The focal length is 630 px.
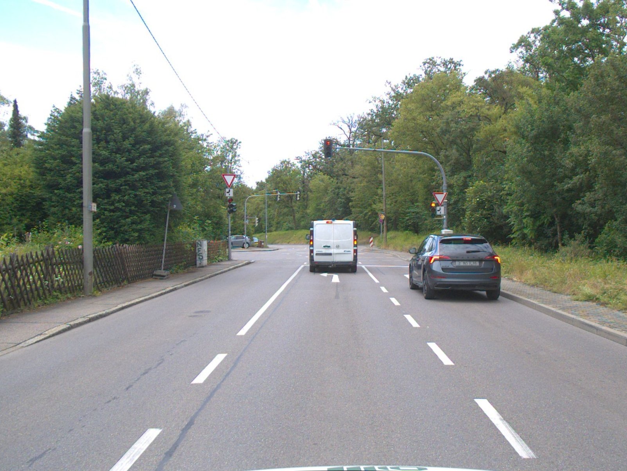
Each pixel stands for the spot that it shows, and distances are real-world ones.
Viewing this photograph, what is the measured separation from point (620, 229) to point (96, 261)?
17.1 metres

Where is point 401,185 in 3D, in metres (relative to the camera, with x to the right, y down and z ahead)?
(8.80, -4.78, 62.57)

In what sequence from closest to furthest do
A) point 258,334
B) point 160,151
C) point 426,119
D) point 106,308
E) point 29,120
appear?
point 258,334, point 106,308, point 160,151, point 426,119, point 29,120

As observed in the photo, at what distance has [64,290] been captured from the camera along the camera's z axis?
46.0 feet

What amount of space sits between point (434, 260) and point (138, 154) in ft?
34.1

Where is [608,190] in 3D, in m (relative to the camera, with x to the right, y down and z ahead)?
(11.06, -1.59, 23.20)

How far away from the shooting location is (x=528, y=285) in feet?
55.7

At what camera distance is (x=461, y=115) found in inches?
1644

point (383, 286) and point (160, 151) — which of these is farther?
point (160, 151)

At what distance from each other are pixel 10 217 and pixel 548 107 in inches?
904

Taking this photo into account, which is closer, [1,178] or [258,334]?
[258,334]

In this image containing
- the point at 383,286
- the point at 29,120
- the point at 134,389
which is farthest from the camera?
the point at 29,120

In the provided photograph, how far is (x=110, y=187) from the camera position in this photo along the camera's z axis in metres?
19.2

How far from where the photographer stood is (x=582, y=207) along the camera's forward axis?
25.9m

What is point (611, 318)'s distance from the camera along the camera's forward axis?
419 inches

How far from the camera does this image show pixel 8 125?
7717 cm

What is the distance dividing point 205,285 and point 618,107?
16.0m

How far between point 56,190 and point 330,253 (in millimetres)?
9712

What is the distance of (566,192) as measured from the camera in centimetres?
2842

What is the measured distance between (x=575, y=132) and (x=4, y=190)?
23321 millimetres

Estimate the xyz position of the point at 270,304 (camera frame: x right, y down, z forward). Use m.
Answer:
(-0.94, 1.43, 13.88)

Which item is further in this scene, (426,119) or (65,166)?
(426,119)

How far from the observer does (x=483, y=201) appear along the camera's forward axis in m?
37.8
